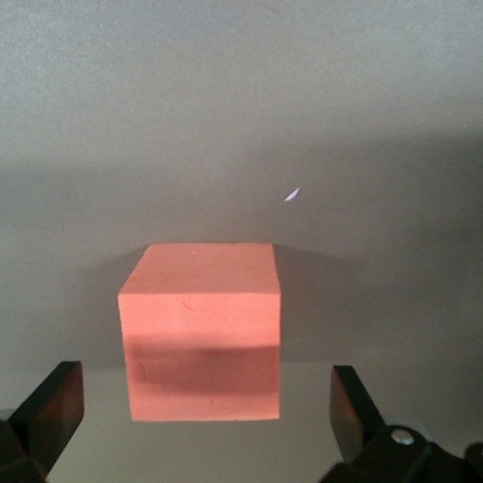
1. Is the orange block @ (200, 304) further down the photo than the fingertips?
no
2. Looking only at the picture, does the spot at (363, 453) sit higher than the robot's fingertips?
no
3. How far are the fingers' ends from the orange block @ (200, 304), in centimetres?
3.5 cm
